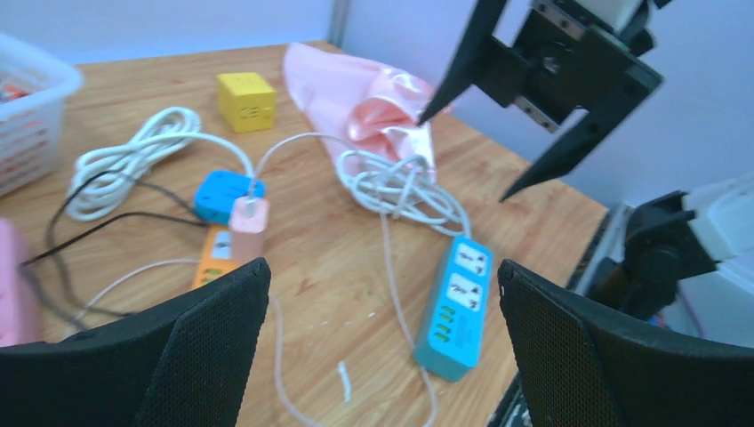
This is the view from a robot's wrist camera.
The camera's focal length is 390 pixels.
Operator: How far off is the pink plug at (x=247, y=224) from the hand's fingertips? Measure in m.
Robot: Estimated at 0.196 metres.
